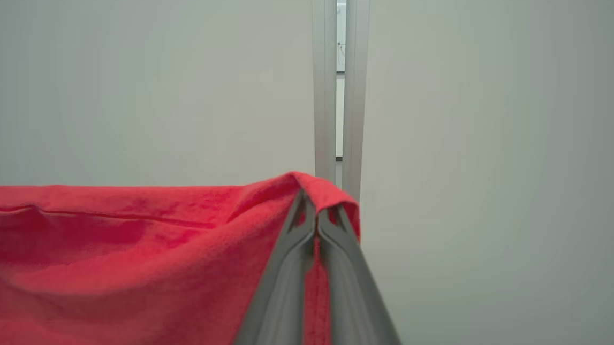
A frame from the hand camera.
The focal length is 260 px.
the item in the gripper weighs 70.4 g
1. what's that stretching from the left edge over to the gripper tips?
a piece of red fabric
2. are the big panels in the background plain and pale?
yes, they are
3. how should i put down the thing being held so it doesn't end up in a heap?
lower it slowly while drawing it sideways so it lays out flat, then let go.
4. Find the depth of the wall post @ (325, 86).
43.3cm
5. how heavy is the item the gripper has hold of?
70.4 g
